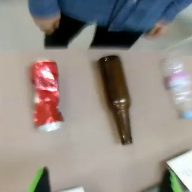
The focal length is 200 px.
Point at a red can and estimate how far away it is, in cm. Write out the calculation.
Location: (46, 95)
Edge pixels: (45, 60), (49, 131)
Apparent size = √((49 − 45)² + (131 − 60)²) = 71 px
Physical size ≈ 13.3 cm
Depth = focal length × physical size ÷ apparent size = 200 × 13.3 ÷ 71 = 37.5 cm
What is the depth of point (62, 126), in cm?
40.9
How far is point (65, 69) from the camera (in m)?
0.42
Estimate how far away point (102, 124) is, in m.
0.44
